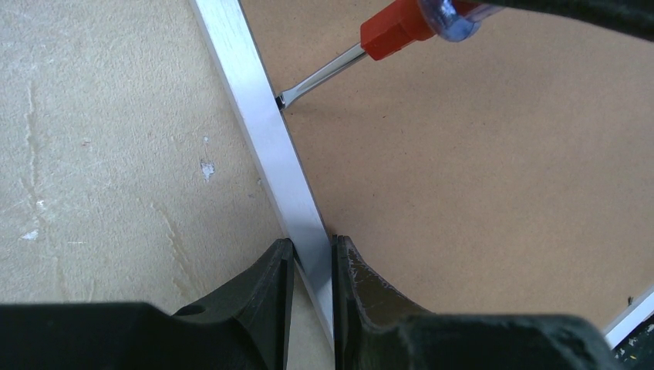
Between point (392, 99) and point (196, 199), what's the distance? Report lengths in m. about 0.101 metres
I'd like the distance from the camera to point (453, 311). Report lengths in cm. about 18.7 centimetres
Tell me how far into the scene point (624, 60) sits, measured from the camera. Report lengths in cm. about 23.1 centimetres
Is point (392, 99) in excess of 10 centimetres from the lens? yes
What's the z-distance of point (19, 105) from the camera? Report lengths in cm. about 11.4 centimetres
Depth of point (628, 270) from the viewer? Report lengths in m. about 0.253 metres
